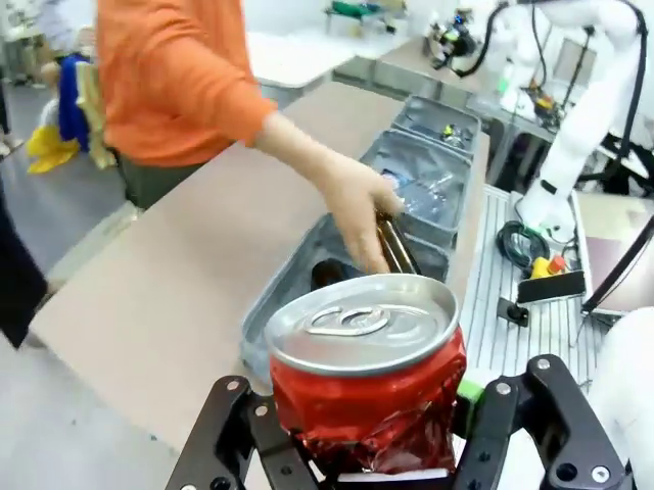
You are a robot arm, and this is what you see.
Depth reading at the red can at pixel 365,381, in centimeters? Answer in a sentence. Its depth is about 8.4 cm.
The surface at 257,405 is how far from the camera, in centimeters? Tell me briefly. Close to 10.1 cm.
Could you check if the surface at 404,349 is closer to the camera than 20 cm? yes
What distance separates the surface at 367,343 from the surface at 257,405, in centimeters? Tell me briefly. Somewhere around 3.8 cm.
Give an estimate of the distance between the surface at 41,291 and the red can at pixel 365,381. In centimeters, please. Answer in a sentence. I get 165.6 cm.
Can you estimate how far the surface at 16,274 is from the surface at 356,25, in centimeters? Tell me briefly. About 235.0 cm.
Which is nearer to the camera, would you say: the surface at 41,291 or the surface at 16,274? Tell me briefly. Closer: the surface at 16,274
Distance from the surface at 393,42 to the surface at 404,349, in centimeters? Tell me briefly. About 255.2 cm apart.
